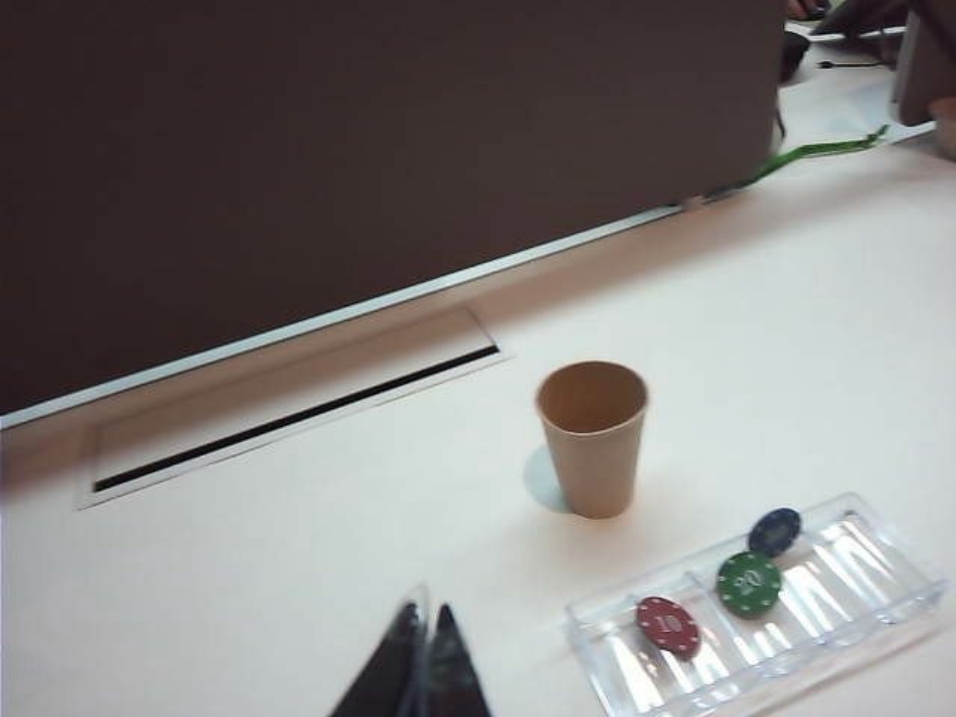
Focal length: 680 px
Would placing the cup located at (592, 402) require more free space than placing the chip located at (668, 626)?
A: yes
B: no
A
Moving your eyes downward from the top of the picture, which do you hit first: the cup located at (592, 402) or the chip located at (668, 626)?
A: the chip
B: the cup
B
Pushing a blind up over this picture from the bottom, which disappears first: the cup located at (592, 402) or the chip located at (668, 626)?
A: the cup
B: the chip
B
